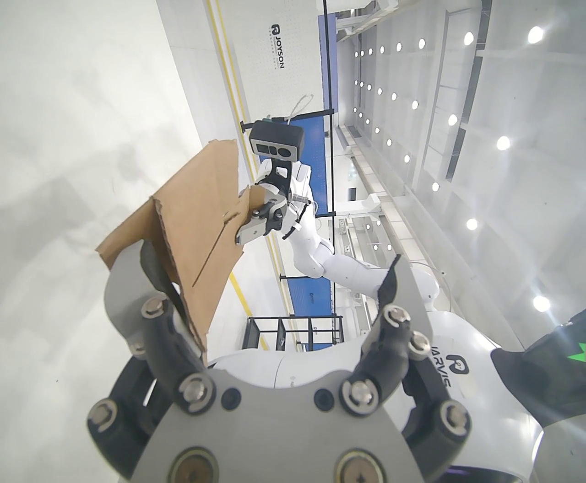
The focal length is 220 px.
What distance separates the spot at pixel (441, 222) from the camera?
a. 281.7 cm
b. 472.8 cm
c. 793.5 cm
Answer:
b
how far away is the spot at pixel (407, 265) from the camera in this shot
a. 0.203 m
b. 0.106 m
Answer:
b
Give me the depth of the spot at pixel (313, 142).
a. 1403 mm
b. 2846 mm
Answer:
b
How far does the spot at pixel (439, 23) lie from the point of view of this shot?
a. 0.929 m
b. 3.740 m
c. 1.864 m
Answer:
b
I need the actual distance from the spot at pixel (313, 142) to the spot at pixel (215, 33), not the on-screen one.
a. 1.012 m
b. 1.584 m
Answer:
b
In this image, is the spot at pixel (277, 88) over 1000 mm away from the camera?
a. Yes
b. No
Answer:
a
